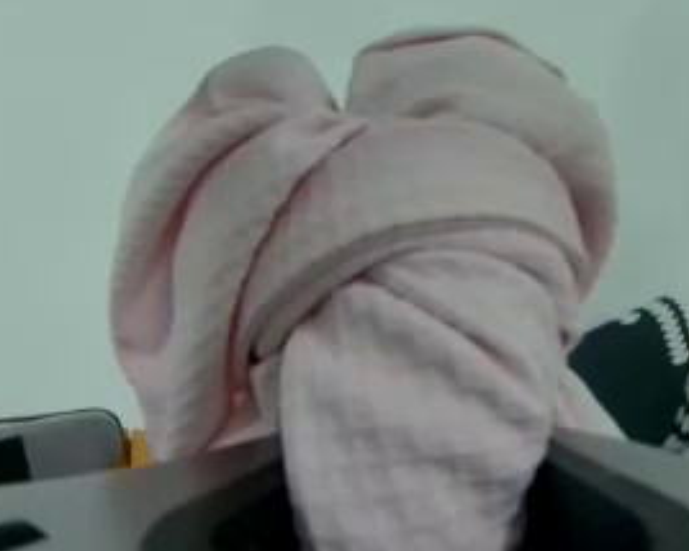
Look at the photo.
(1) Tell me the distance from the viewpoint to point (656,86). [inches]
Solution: 21.0 in
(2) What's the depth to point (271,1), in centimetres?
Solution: 55.7 cm
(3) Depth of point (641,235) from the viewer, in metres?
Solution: 0.603 m
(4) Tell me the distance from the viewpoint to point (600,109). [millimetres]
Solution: 556 mm
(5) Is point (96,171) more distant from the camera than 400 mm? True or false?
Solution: true
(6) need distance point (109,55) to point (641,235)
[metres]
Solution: 1.040 m
